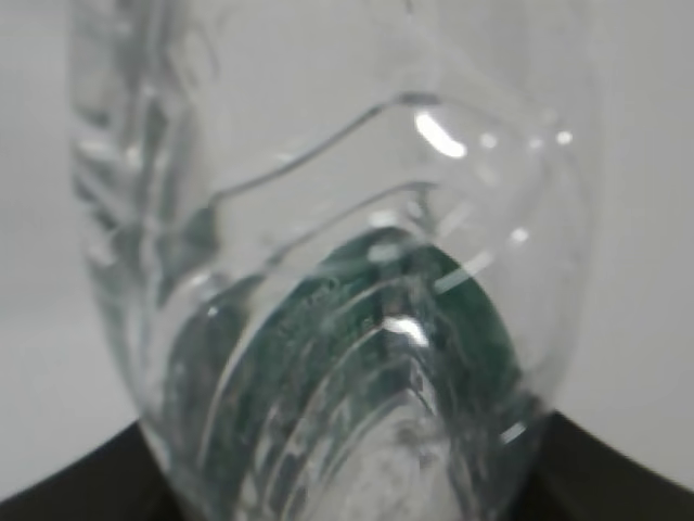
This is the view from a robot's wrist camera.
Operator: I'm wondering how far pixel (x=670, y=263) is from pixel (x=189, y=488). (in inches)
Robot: 17 in
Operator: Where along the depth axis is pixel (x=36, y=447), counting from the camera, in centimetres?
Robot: 31 cm
